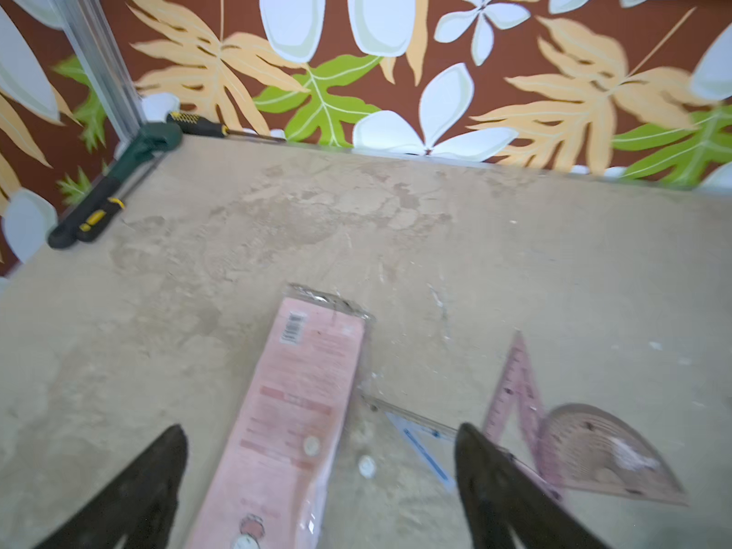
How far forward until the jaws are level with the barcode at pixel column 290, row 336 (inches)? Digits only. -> 6.2
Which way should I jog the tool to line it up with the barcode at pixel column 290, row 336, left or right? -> left
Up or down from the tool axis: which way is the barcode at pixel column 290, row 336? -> down
